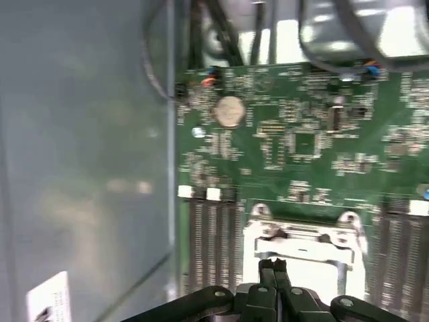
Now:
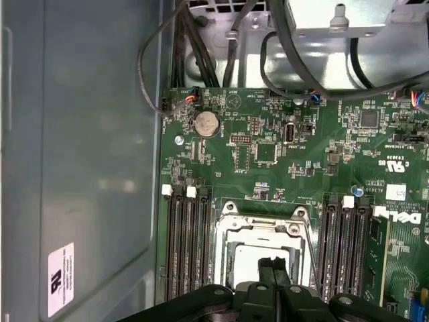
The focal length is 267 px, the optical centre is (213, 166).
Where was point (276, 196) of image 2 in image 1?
[319, 197]
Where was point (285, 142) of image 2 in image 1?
[330, 130]
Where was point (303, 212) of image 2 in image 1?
[354, 218]
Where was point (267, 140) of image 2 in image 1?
[306, 129]
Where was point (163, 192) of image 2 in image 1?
[180, 194]
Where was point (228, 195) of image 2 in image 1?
[259, 196]
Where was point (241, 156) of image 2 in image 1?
[274, 149]
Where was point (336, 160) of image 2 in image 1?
[400, 152]
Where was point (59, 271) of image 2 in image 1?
[46, 309]
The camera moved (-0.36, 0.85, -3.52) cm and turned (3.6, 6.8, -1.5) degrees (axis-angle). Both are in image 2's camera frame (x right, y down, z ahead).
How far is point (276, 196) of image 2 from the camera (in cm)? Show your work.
Same point in image 1: (319, 197)
Lens distortion: small
With the camera's turn undone = (319, 197) rotated by (-3.6, -6.8, 1.5) degrees = (284, 215)
Disparity in y = 215 - 196 = 19 px
Pixels from centre = 215 - 166 = 49 px
Depth = (focal length * move down - pixels from centre * move ahead) / disparity = (267 * 0.85 - 49 * (-3.52)) / 19 = (226.95 - (-172.48)) / 19 = 399.43 / 19 = 21.0 cm
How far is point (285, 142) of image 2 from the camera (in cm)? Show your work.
Same point in image 1: (330, 130)
Lens distortion: small
With the camera's turn undone = (330, 130) rotated by (-3.6, -6.8, 1.5) degrees = (294, 151)
Disparity in x = 294 - 285 = 9 px, too small to triangulate
Depth by eye ≈ 19.7 cm
